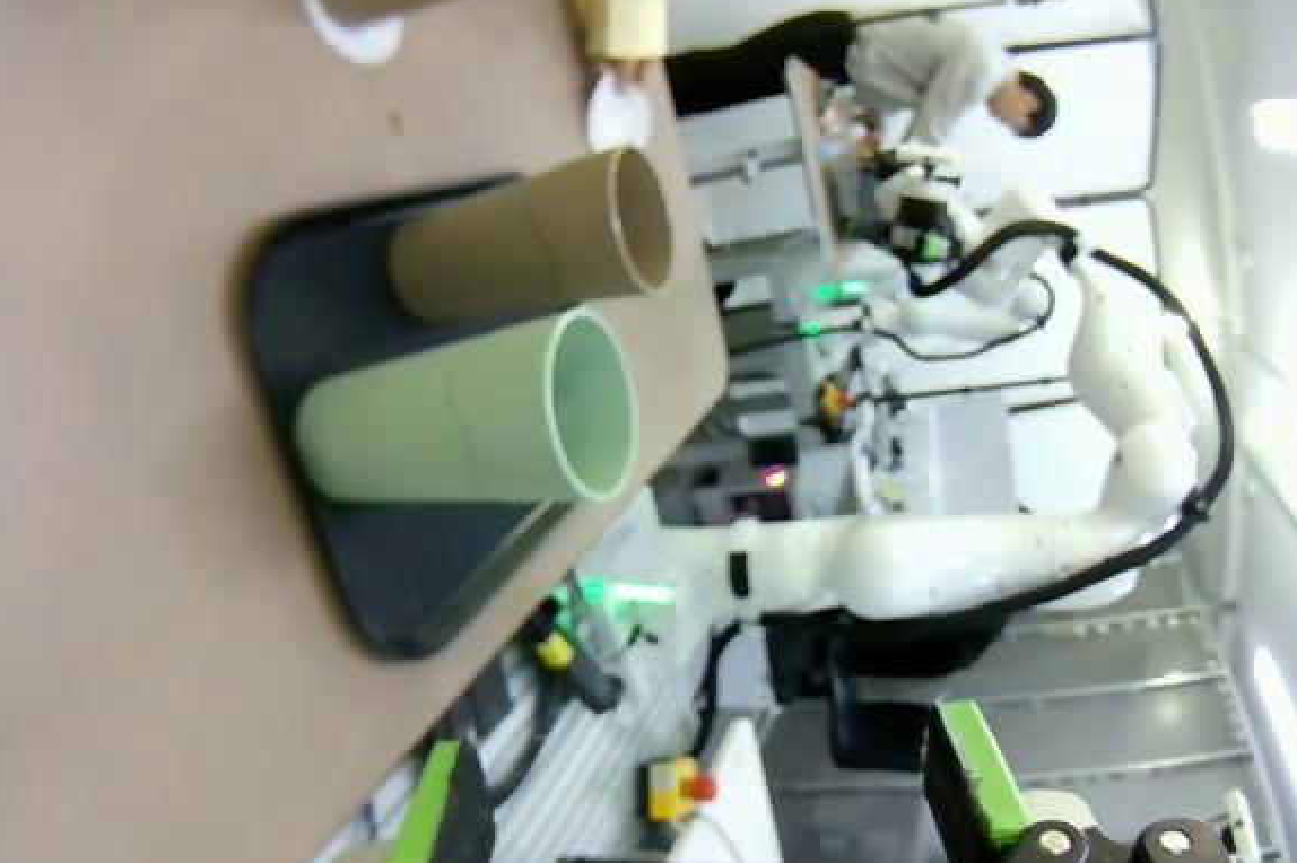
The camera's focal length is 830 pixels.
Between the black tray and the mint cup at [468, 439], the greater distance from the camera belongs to the black tray.
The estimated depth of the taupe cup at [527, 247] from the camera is 17.0 inches.
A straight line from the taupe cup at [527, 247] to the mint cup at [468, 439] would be 5.3 inches long.
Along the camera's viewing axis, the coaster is 18.5 inches out.
